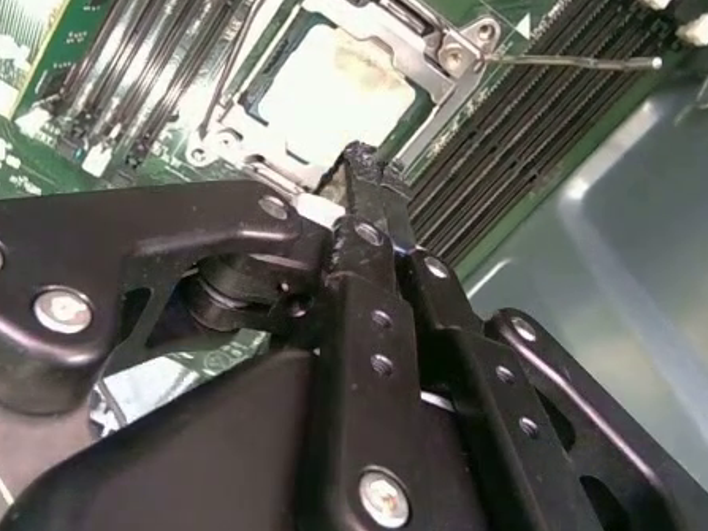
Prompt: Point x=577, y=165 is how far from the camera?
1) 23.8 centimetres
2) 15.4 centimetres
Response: 1)

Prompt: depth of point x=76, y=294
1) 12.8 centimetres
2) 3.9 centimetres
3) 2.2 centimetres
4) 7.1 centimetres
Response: 4)

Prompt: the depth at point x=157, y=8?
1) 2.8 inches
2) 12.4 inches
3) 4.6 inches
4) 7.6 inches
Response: 4)

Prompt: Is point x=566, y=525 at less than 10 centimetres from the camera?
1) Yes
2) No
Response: 1)

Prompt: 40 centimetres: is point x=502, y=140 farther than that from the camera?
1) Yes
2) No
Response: 2)

